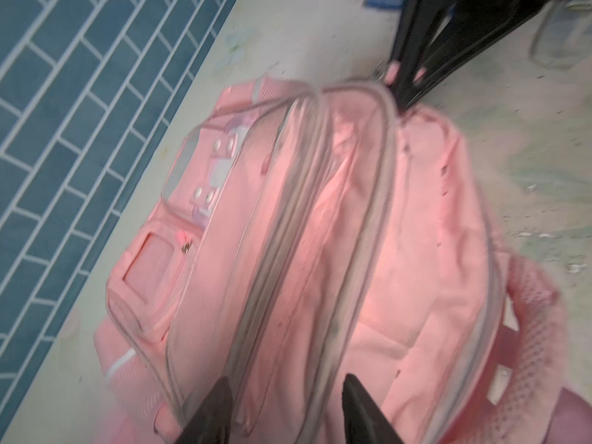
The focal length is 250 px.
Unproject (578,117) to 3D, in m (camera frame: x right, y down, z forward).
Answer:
(0.239, -0.082, 0.230)

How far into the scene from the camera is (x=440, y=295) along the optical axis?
0.140 meters

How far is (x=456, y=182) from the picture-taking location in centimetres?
15.5

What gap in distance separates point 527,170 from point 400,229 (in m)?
0.168

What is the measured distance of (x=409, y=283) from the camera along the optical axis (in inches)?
5.56

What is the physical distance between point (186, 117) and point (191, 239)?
1.159ft

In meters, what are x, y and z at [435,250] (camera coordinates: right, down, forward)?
(0.080, 0.016, 0.146)

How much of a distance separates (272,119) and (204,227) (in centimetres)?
12.2

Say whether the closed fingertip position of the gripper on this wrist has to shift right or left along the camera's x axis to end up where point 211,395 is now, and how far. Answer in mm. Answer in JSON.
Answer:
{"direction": "left", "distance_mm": 23}

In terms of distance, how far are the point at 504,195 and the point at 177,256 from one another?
0.319m

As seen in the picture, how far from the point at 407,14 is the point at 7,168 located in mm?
539

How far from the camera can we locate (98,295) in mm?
406

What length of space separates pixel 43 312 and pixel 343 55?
647mm

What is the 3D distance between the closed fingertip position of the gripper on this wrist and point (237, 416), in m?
0.080

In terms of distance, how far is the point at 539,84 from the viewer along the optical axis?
0.256m

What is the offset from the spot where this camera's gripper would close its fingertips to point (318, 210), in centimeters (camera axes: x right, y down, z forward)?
(1.7, -6.3, 5.6)

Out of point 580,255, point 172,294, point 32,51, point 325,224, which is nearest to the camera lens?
point 325,224

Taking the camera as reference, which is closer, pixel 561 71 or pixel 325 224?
pixel 325 224

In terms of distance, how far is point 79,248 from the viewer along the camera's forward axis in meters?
0.450

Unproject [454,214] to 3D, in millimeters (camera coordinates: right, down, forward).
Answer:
(92, -3, 150)

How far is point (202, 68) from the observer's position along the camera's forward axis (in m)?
0.572

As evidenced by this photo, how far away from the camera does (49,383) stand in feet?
1.214

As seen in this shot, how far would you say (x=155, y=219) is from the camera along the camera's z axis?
0.309m

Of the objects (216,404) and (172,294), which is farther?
(172,294)

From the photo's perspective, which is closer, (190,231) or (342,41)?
(190,231)

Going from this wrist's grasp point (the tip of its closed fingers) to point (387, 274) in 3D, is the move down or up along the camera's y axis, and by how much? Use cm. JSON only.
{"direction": "up", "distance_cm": 3.0}

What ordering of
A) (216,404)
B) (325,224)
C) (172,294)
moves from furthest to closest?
(172,294) > (325,224) > (216,404)
